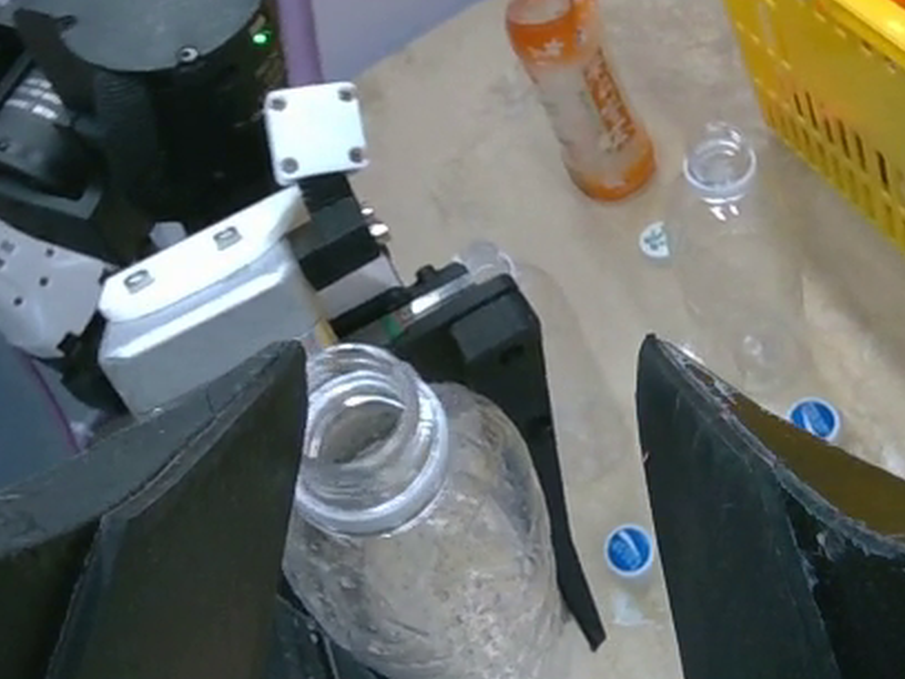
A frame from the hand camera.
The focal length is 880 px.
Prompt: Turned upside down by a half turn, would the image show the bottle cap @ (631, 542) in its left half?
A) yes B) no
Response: A

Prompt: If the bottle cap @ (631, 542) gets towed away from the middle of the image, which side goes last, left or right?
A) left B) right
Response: A

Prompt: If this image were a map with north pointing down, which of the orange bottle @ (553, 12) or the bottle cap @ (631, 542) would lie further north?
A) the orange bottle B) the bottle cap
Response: B

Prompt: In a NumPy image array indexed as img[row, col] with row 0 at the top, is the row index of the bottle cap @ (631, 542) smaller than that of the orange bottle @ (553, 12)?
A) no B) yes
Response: A

